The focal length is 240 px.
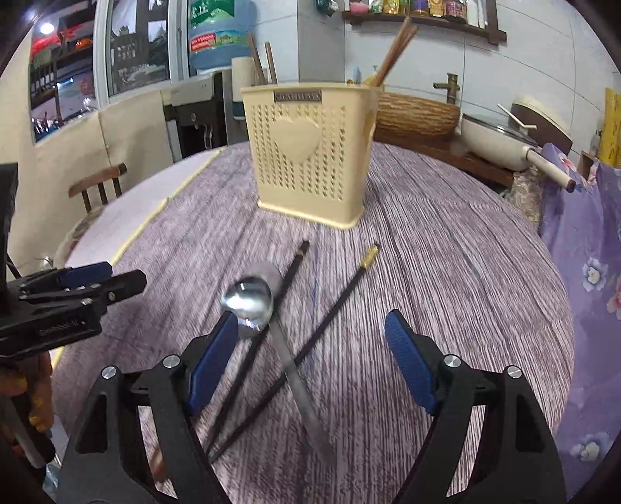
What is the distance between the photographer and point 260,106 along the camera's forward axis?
0.217 metres

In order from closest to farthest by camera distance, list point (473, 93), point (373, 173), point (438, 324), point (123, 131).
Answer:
1. point (438, 324)
2. point (373, 173)
3. point (123, 131)
4. point (473, 93)

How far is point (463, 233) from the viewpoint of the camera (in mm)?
258

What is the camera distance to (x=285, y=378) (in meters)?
0.138

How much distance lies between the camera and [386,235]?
0.843 ft

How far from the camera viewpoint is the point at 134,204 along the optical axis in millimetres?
335

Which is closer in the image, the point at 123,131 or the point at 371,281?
the point at 371,281

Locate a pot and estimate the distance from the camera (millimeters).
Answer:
[493,140], 469 millimeters

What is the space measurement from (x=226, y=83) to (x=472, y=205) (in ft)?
2.698

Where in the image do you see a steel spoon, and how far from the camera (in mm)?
[248, 302], 160 mm

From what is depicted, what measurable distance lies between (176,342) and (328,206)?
0.201m

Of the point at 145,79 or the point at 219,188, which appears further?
the point at 145,79

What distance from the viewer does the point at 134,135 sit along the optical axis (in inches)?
27.27

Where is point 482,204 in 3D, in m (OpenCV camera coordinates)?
(0.289, -0.077, 0.322)

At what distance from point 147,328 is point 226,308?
0.264ft

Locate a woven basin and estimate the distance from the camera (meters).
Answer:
(419, 113), 0.589 meters

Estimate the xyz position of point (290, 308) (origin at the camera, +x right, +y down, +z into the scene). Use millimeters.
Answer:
(-16, 45, 183)

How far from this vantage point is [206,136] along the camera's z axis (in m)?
0.796

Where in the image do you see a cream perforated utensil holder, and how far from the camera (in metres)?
[310,154], 0.228 metres

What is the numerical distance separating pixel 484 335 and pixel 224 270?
240mm

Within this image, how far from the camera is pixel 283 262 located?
225mm
